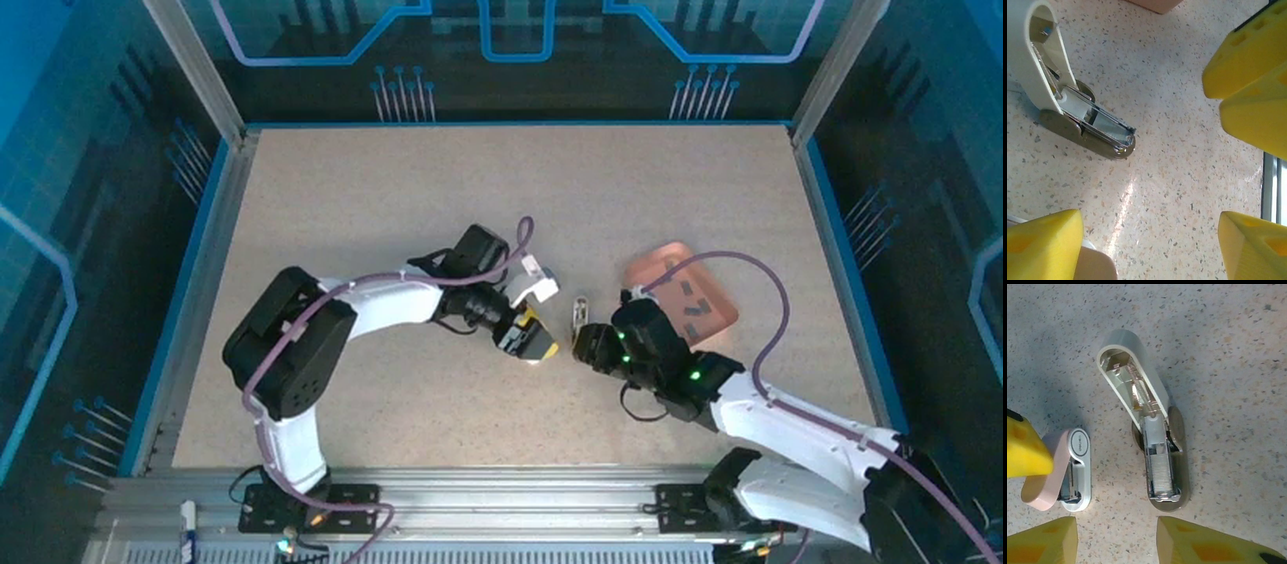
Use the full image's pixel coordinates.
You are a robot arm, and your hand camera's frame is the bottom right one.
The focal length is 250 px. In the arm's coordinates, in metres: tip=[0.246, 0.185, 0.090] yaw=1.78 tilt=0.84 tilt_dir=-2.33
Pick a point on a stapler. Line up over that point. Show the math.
Stapler: pixel (1161, 461)
Spot straight below the gripper: (1178, 512)
Gap right in the picture: about -0.006 m
Gap up in the picture: about 0.032 m
Picture right, in the arm's axes = (cos(yaw), sin(yaw)) = (cos(1.78), sin(1.78)) = (-0.208, 0.978)
Picture up, in the arm's axes = (-sin(yaw), cos(yaw)) = (-0.978, -0.208)
Move = gap right * picture right + gap up * picture up = -0.006 * (-0.208, 0.978) + 0.032 * (-0.978, -0.208) = (-0.030, -0.013) m
Goal = tip + move = (0.246, 0.185) + (-0.030, -0.013) = (0.216, 0.172) m
Distance to move = sqrt((-0.030)^2 + (-0.013)^2) = 0.033 m
Already lined up (within 0.02 m)? 0.033 >= 0.02, so no
